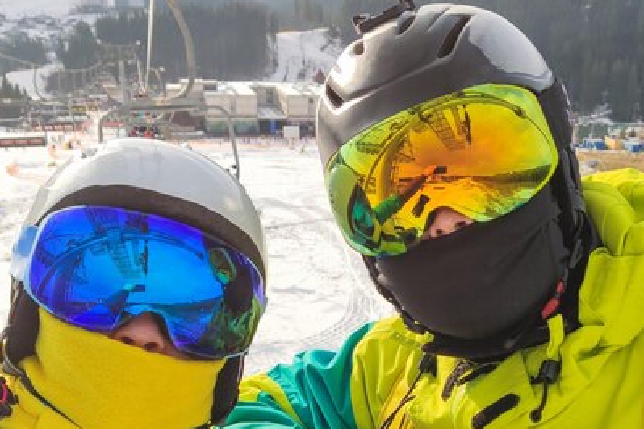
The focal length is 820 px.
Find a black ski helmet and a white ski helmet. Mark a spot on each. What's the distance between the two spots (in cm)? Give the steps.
Black ski helmet: at (439, 70), depth ≈ 71.0 cm
White ski helmet: at (142, 194), depth ≈ 76.6 cm
Offset across the image ≈ 28.9 cm
Depth offset = 76.6 - 71.0 = 5.6 cm
Straight-line distance = √(offset across the image² + depth offset²) = √(28.9² + 5.6²) = 29.4 cm
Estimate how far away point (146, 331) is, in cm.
73.8
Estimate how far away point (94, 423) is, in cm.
70.3
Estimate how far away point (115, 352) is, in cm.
70.3
